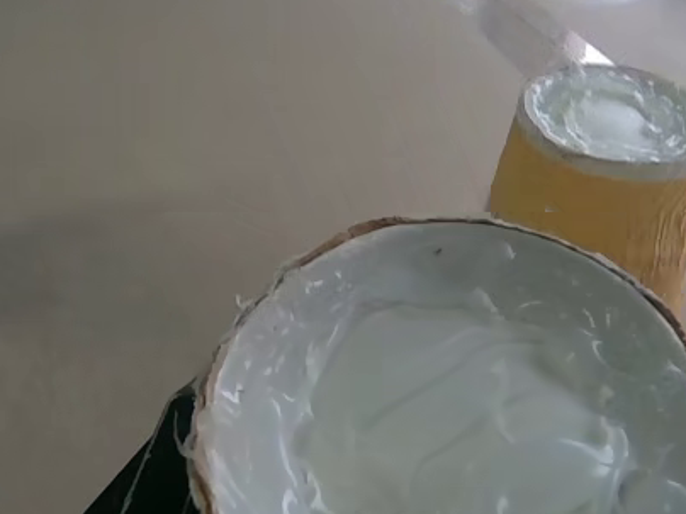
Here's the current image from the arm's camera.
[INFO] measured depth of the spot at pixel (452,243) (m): 0.075
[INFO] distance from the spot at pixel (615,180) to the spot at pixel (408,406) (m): 0.094
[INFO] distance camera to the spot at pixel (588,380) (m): 0.065
